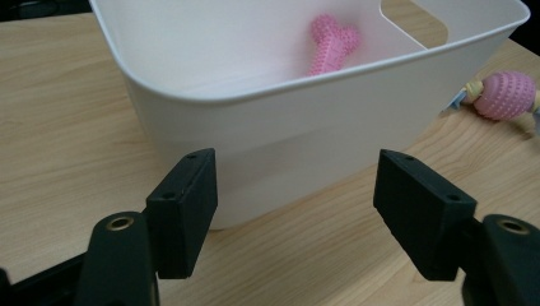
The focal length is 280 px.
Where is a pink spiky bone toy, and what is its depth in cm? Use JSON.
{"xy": [336, 40], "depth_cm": 30.3}
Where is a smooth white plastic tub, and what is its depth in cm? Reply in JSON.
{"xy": [213, 55], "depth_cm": 28.8}
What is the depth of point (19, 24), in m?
0.334
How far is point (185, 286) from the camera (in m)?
0.195
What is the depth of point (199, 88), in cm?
29.7
